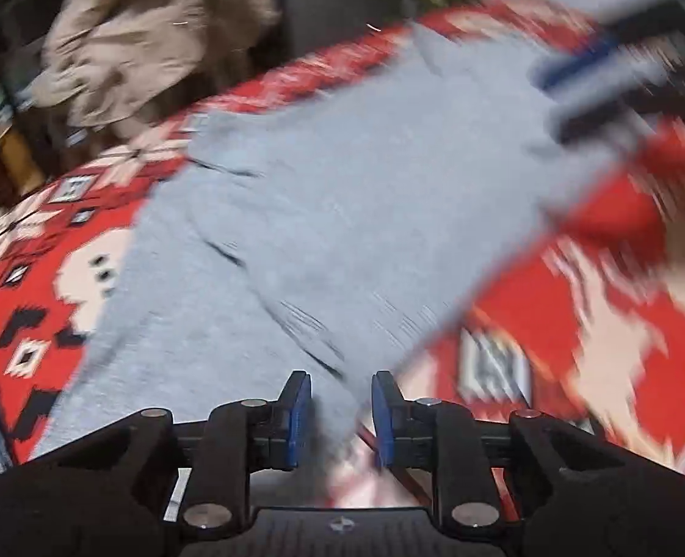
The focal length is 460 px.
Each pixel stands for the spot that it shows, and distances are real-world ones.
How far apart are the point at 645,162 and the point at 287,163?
10.59 inches

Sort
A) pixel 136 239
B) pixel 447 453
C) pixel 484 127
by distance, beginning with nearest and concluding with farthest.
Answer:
pixel 447 453 < pixel 136 239 < pixel 484 127

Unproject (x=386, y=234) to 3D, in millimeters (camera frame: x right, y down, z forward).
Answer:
(24, -24, 250)

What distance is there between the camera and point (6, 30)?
3.589ft

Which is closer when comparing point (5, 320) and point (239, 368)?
point (239, 368)

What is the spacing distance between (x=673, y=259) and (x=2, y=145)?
5.535 ft

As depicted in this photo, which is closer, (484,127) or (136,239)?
(136,239)

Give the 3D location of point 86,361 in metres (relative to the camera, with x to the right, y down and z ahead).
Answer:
(-0.132, 0.043, 0.207)

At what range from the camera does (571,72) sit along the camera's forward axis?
22.8 cm

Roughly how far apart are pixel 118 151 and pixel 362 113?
0.736ft

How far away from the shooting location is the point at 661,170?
0.276 meters

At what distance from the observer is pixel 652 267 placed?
0.219m

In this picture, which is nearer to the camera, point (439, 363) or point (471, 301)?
point (439, 363)

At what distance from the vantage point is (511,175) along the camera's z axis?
0.276 metres

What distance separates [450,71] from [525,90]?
0.070m

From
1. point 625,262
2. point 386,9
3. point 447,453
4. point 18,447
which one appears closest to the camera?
point 447,453

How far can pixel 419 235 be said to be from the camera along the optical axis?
9.73 inches

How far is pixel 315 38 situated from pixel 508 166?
1447 millimetres

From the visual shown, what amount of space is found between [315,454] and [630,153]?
30.7cm

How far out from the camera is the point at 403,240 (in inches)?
9.71

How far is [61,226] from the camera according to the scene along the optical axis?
0.305m

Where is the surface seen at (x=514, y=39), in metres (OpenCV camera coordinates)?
(0.187, -0.258, 0.418)

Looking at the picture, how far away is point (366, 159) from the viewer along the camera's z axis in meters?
0.295
